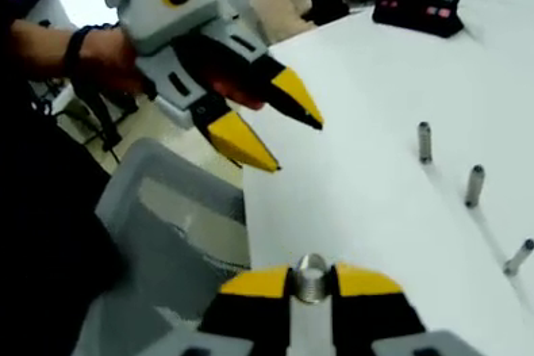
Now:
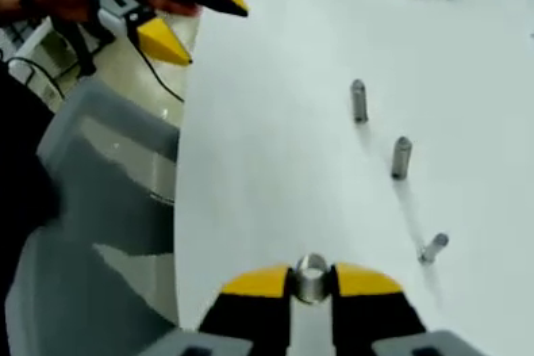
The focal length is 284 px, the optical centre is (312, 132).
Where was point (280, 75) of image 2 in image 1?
[338, 129]
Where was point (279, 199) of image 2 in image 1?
[363, 245]
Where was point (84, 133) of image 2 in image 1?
[143, 194]
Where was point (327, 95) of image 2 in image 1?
[389, 142]
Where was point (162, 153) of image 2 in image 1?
[229, 215]
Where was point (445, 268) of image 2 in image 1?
[528, 277]
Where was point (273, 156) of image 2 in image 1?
[349, 205]
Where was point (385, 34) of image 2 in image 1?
[428, 79]
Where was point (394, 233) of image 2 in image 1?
[478, 256]
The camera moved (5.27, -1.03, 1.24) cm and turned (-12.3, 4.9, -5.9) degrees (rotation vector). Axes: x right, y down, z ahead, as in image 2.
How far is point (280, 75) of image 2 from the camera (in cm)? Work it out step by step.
In image 1: (338, 129)
Lens distortion: small
Without the rotation = (338, 129) rotated by (12.3, -4.9, 5.9) degrees = (317, 69)
Shift in x = 317 - 280 = 37 px
Pixels from centre = 317 - 312 = 5 px
Depth = (focal length * move right - pixels from centre * move ahead) / shift = (284 * 5.27 - 5 * 1.24) / 37 = (1496.68 - 6.2) / 37 = 1490.48 / 37 = 40.3 cm
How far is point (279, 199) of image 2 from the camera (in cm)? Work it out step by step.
In image 1: (363, 245)
Lens distortion: too large to triangulate
Depth by eye: about 28.1 cm
